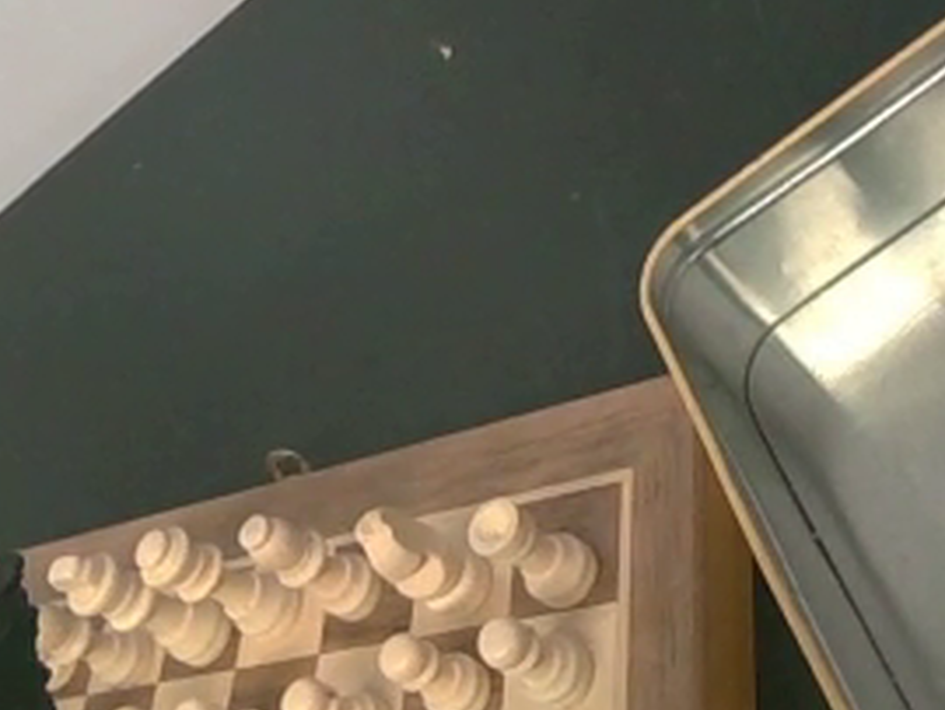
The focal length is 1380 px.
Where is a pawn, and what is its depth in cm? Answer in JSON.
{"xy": [551, 662], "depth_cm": 30.4}
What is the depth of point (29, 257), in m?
0.638
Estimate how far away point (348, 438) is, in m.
0.433
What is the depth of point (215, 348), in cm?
50.4
